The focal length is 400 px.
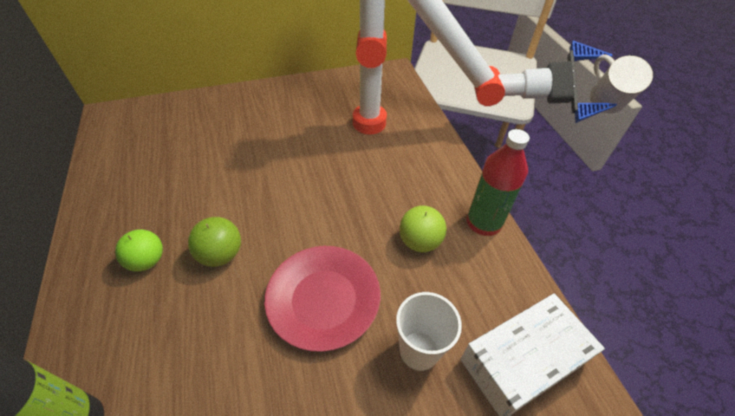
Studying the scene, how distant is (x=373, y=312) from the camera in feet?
2.046

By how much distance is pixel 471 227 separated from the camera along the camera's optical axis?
749 millimetres

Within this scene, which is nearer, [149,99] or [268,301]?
[268,301]

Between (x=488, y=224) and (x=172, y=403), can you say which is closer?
(x=172, y=403)

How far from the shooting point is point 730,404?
1211 mm

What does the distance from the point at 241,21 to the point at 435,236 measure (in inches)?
26.63

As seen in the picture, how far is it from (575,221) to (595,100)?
0.914 m

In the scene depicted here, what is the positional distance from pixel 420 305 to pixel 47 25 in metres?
0.929

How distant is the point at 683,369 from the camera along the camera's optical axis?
1.273 metres

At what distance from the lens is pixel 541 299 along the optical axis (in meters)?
0.665

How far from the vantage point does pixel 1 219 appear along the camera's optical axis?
1.986 feet

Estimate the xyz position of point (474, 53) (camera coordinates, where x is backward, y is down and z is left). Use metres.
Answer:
(-0.788, -0.303, -0.210)

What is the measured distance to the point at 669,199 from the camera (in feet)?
5.667

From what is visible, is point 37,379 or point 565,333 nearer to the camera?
point 37,379

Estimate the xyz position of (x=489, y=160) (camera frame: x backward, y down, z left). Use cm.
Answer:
(-64.8, -7.6, -19.6)

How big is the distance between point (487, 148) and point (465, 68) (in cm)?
116.4

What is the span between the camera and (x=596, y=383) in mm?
582
